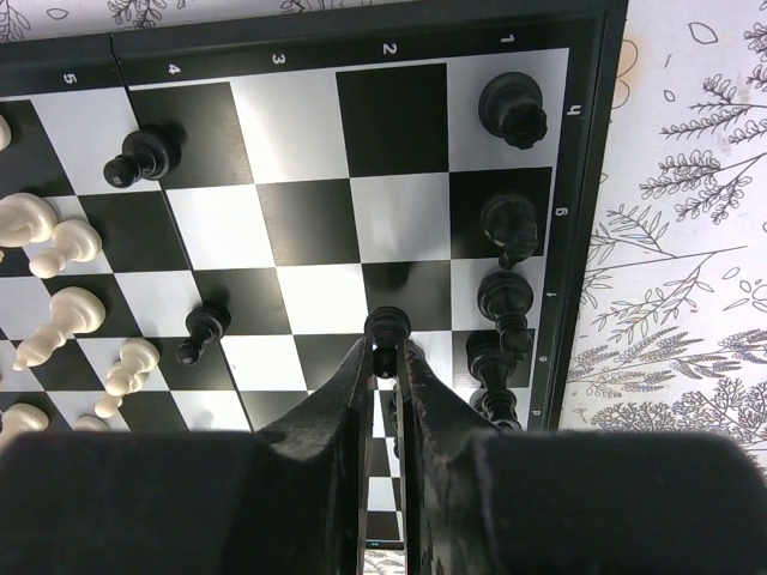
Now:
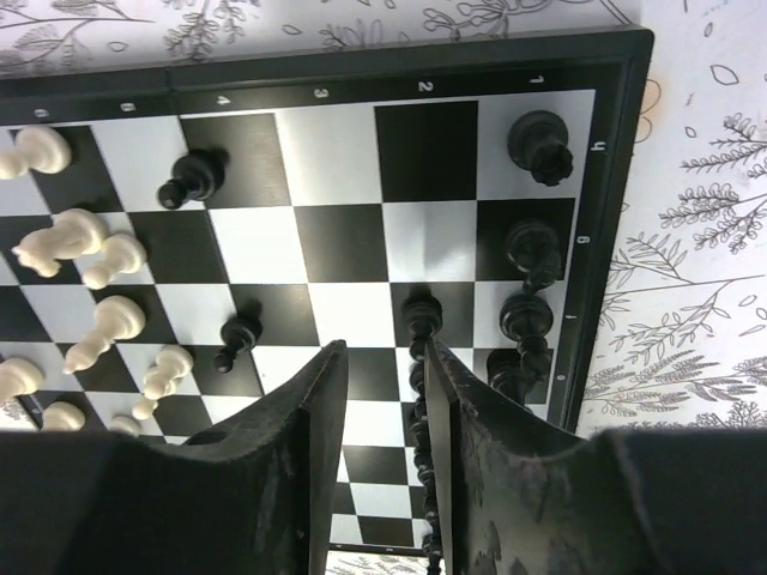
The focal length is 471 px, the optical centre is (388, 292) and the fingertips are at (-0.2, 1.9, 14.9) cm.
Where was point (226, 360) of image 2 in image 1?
[192, 351]
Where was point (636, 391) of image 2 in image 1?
[621, 371]
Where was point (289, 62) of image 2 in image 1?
[243, 26]
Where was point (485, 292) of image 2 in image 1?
[462, 271]
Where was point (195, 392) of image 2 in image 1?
[164, 387]
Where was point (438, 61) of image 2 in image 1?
[401, 21]
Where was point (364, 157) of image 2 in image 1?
[329, 128]
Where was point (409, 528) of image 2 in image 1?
[395, 521]
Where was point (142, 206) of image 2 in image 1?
[93, 188]
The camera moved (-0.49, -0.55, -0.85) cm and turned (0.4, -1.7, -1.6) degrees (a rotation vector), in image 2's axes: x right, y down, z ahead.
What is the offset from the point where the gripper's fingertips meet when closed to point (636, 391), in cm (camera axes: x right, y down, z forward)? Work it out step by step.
In image 1: (621, 371)
Lens distortion: small
With the camera's turn undone = (621, 371) rotated by (-0.4, 1.7, 1.6) degrees = (637, 382)
Disparity in y = 382 - 391 = -9 px, too small to triangulate
Estimated depth ≈ 21.5 cm
Right of the camera ≈ 11.5 cm
Down from the camera ≈ 4.6 cm
Offset = (right, down, depth) - fingertips = (11.5, 4.6, 21.5) - (-0.2, 1.9, 14.9) = (11.7, 2.7, 6.6) cm
Between the fingers? no
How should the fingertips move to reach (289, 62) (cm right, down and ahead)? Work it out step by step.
In image 1: (243, 26)
Lens distortion: small
With the camera's turn undone = (243, 26) rotated by (-0.4, 1.7, 1.6) degrees = (266, 29)
Disparity in y = 29 - 62 = -33 px
Pixels from centre = 29 - 292 = -263 px
Depth = (focal length * move down - pixels from centre * move ahead) / disparity = (471 * (-0.55) - (-263) * (-0.85)) / (-33) = (-259.05 - 223.55) / (-33) = -482.6 / (-33) = 14.6 cm
Right of the camera = (x - centre x) * depth / focal length = (289 - 388) * 14.6 / 471 = -3.1 cm
Down from the camera = (y - centre y) * depth / focal length = (62 - 292) * 14.6 / 471 = -7.1 cm
Offset = (right, down, depth) - fingertips = (-3.1, -7.1, 14.6) - (-0.2, 1.9, 14.9) = (-2.9, -9.0, -0.3) cm
Between the fingers? no
